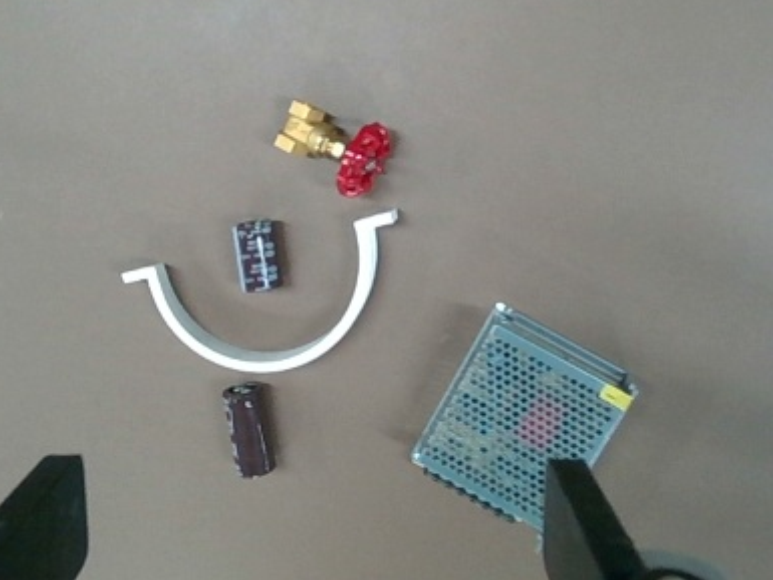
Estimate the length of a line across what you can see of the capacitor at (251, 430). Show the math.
True size ≈ 6.6 cm
Edge pixels: (243, 384), (259, 475)
Apparent size = √((259 - 243)² + (475 - 384)²) = 92 px
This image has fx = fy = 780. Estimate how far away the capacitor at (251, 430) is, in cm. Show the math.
Distance = focal length × true size / apparent size = 780 × 6.6 / 92 = 56.0 cm
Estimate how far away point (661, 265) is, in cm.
51.5
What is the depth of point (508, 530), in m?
0.55
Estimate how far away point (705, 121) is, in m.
0.50
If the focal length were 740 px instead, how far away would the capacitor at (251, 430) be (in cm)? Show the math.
Distance = focal length × true size / apparent size = 740 × 6.6 / 92 = 53.1 cm
